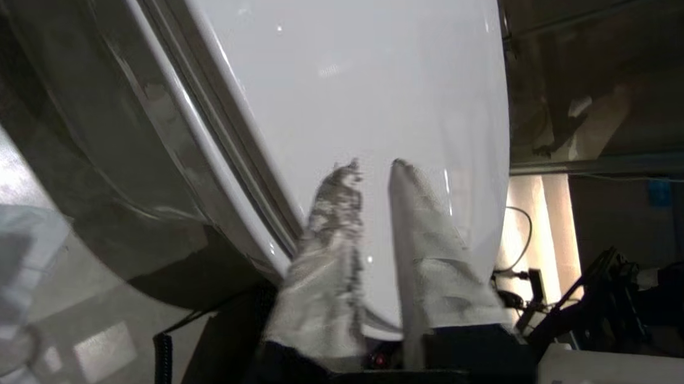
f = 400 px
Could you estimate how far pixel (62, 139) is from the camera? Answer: I'd estimate 22.4 inches.
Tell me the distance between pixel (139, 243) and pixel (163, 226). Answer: 1.7 inches
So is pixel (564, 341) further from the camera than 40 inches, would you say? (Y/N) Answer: N
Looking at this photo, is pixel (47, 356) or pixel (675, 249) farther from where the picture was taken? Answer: It would be pixel (675, 249).
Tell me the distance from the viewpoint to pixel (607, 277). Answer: Estimated at 23.6 inches.
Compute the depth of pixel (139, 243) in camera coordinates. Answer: Pixel (139, 243) sits about 24.4 inches away.
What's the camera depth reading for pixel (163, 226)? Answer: Depth: 25.3 inches.
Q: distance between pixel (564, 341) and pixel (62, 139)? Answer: My estimate is 29.0 inches.
